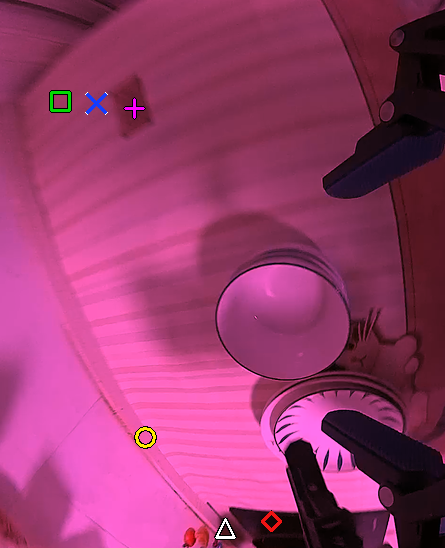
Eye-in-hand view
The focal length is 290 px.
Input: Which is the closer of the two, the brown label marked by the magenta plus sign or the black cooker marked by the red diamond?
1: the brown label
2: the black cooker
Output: 1
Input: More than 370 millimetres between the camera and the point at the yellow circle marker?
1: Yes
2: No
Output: 1
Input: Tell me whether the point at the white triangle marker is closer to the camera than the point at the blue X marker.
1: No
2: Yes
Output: 1
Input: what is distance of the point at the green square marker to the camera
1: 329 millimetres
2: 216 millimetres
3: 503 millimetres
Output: 1
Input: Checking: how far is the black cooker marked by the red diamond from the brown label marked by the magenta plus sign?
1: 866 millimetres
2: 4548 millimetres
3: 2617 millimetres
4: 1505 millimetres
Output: 1
